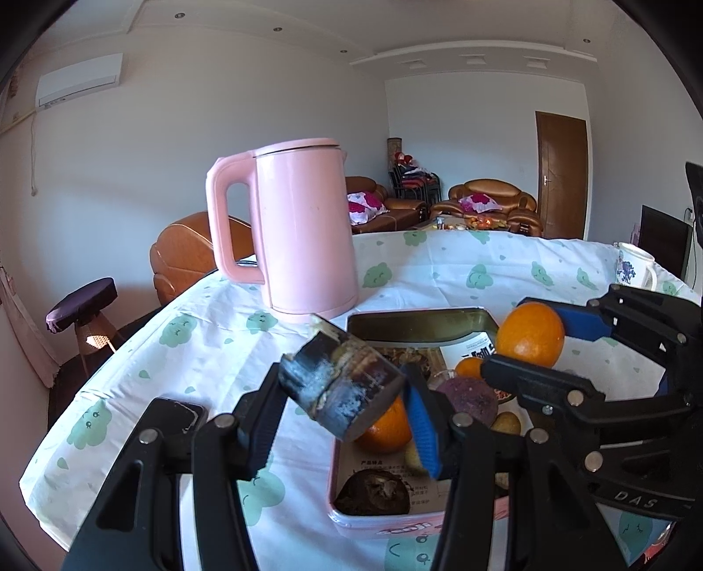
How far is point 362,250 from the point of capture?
1.549ft

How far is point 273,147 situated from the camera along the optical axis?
0.854 ft

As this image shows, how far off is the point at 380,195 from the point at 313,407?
12.675ft

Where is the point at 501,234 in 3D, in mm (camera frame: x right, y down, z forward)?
(313, -131, 456)

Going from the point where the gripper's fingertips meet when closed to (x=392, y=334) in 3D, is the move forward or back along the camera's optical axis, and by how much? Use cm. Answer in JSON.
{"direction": "forward", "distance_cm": 15.2}

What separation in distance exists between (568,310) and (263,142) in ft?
9.811

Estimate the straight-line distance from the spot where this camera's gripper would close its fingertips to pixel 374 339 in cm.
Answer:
16.0

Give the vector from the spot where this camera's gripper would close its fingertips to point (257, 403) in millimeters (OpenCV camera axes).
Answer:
(-30, 1, -45)

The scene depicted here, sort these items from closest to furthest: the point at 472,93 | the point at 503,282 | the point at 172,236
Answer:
1. the point at 503,282
2. the point at 172,236
3. the point at 472,93

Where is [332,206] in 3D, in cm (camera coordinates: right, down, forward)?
(-1.4, -11.6, 31.8)

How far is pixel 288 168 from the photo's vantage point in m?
0.274

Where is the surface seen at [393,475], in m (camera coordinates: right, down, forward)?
(0.029, 0.104, 0.133)

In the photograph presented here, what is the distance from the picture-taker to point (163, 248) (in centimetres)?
139.7

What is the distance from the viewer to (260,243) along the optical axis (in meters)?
0.320

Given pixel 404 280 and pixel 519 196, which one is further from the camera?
pixel 519 196

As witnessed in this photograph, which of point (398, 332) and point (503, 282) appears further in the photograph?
point (503, 282)

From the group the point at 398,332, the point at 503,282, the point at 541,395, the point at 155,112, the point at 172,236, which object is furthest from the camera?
the point at 155,112

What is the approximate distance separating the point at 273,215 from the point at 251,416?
26.5cm

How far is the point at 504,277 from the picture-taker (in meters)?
0.409

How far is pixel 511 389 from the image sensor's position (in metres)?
0.098

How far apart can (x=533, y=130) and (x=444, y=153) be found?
1.608 m

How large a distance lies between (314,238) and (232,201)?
2.415 meters

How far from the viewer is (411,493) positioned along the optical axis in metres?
0.140

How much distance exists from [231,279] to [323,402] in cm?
27.4

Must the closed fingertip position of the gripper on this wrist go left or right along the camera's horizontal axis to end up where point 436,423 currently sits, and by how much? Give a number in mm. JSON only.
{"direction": "right", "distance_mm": 29}

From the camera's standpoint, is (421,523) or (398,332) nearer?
(421,523)

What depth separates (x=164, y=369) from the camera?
25.0 centimetres
